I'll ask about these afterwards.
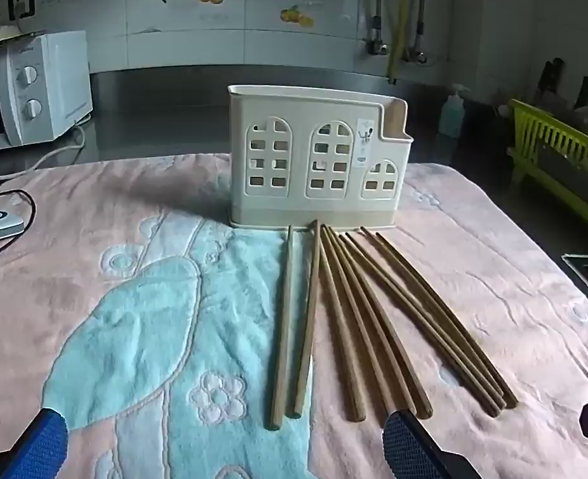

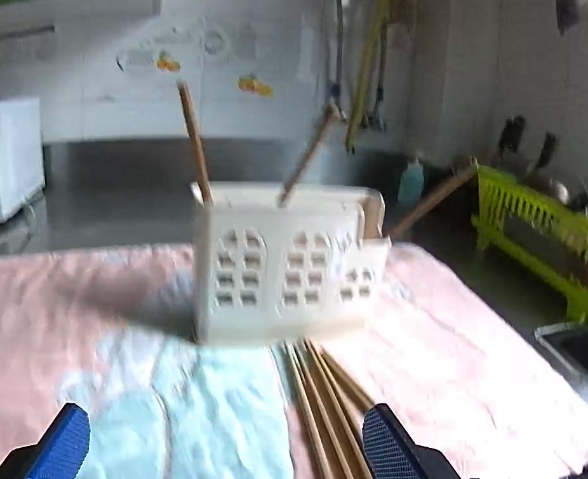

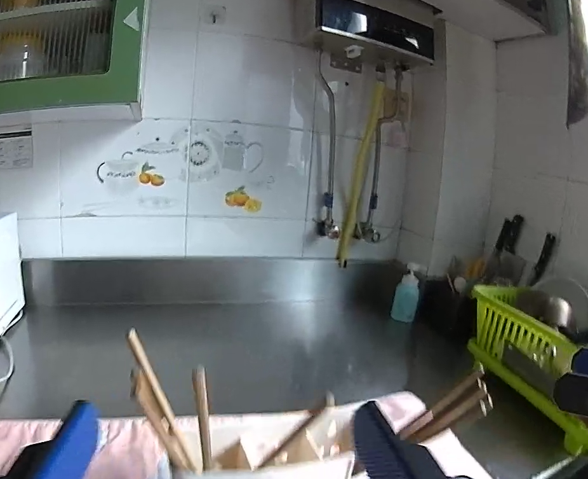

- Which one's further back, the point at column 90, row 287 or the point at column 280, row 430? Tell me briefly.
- The point at column 90, row 287, by depth.
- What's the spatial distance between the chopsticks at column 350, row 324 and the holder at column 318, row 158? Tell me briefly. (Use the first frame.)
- Approximately 17.2 cm.
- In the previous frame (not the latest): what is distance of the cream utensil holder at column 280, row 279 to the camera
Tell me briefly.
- About 35.5 cm.
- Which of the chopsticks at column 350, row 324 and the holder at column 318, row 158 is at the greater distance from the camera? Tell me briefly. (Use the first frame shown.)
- Looks like the holder.
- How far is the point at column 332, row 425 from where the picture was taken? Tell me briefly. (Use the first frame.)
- Close to 22.1 cm.
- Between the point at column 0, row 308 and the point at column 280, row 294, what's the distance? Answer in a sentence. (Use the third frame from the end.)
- I'd say 24.7 cm.
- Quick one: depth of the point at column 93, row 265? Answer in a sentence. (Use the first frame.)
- Its depth is about 33.2 cm.
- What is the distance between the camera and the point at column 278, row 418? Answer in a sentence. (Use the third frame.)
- I'd say 32.6 cm.
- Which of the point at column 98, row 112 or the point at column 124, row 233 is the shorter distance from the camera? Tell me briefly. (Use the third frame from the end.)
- The point at column 124, row 233, I think.
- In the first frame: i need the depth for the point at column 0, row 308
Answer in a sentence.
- Its depth is about 26.4 cm.
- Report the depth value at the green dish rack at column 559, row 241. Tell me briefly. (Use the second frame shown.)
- Roughly 62.5 cm from the viewpoint.
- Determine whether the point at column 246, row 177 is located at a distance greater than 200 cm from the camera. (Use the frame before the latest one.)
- no
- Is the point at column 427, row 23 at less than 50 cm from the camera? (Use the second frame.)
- no
